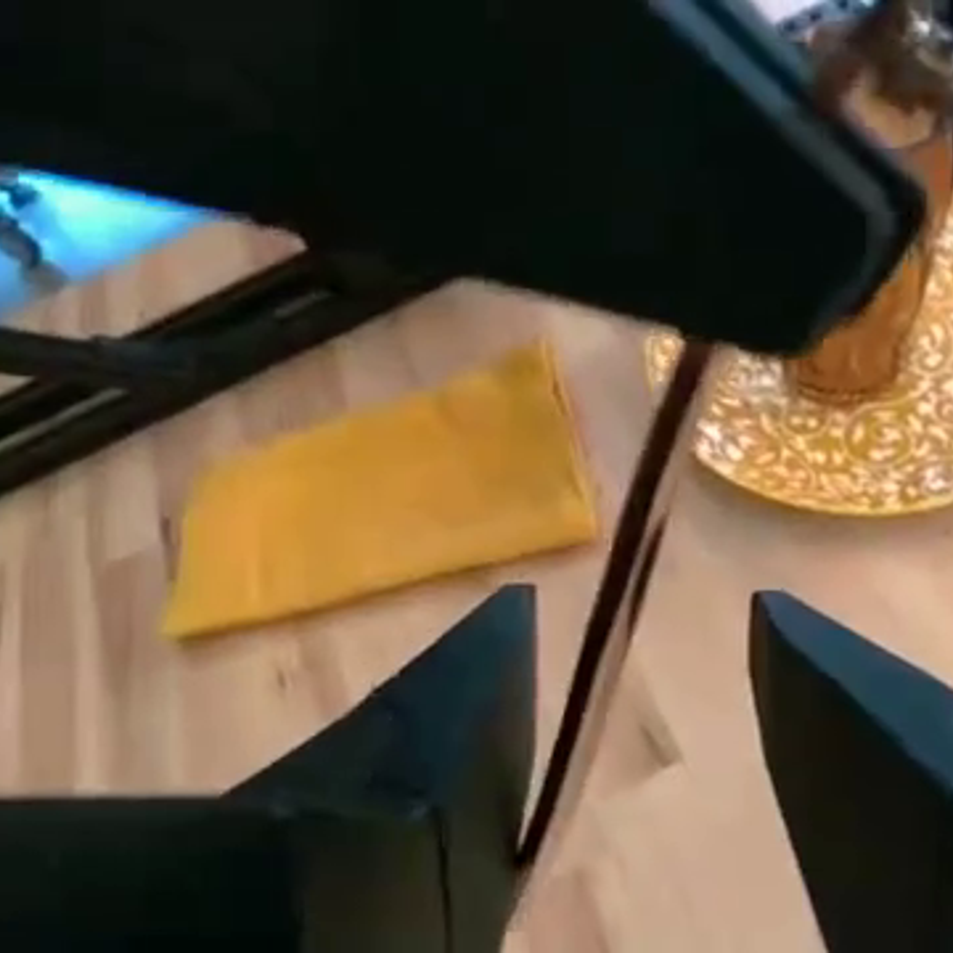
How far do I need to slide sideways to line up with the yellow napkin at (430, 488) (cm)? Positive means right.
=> -8.4
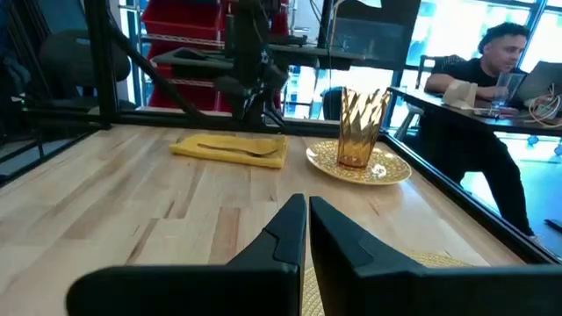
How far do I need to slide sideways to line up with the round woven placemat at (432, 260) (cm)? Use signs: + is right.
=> +17.9
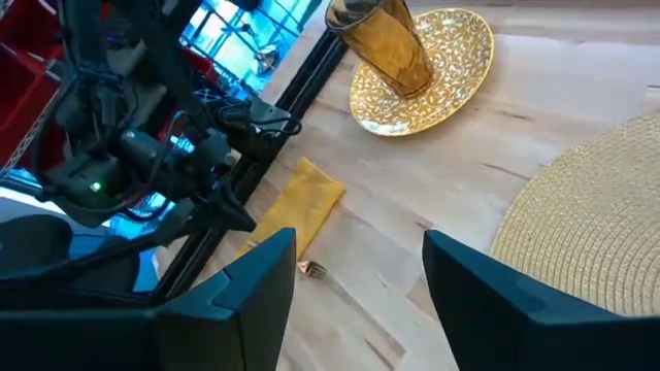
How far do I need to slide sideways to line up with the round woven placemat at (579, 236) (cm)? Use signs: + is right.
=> +21.5
